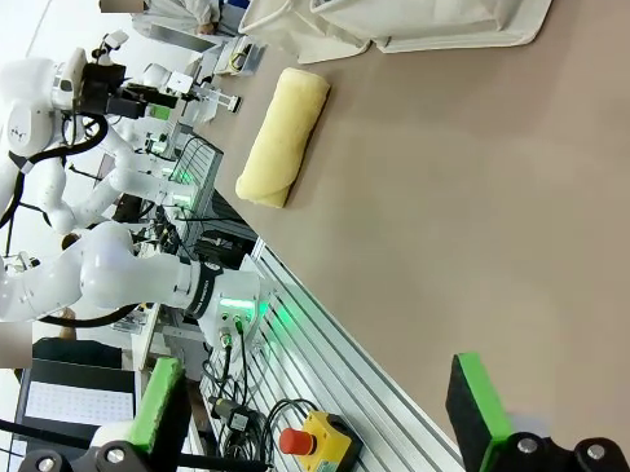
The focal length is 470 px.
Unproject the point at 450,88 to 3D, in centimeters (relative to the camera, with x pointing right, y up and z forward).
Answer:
(13.6, 15.0, 44.7)

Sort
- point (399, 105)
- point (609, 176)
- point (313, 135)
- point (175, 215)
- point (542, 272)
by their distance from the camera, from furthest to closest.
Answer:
1. point (175, 215)
2. point (313, 135)
3. point (399, 105)
4. point (542, 272)
5. point (609, 176)

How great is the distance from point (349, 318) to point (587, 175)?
0.929ft

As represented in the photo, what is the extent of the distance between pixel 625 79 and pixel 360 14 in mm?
299

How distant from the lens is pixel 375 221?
0.498 meters

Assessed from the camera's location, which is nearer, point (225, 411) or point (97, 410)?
point (225, 411)

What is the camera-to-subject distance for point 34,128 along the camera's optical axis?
2.260 ft

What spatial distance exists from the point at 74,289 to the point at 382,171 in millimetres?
669

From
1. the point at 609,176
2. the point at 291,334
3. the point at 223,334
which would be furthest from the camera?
the point at 223,334

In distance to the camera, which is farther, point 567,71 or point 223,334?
point 223,334

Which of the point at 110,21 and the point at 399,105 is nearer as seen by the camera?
the point at 399,105

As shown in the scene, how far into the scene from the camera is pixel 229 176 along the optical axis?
1047 mm

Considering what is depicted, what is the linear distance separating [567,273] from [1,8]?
18.194 ft

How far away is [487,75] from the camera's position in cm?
40.5

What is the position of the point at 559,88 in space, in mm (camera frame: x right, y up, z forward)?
(193, 118, 326)

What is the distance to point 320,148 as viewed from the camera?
67.4 centimetres

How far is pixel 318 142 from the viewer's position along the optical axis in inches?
26.75

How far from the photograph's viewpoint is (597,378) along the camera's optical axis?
242 mm

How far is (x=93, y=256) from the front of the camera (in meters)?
0.844

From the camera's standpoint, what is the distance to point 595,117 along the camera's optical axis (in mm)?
290

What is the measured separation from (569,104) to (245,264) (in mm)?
962

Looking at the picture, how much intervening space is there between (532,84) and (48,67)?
2.423ft

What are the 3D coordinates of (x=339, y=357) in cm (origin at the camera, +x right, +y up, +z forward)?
(3.9, -19.5, 73.9)
